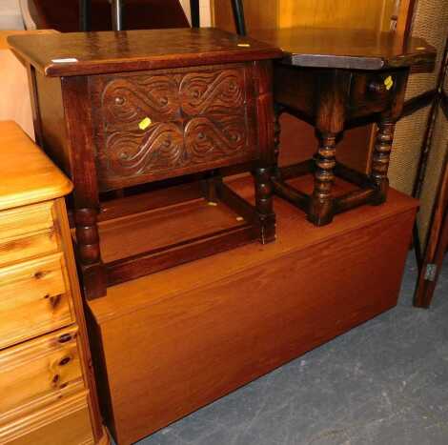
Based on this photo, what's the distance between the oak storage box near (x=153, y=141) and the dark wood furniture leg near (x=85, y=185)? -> 0.5 ft
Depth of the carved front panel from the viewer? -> 4.3 ft
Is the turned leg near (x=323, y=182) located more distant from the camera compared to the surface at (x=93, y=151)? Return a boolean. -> true
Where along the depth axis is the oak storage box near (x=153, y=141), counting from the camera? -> 4.3 ft
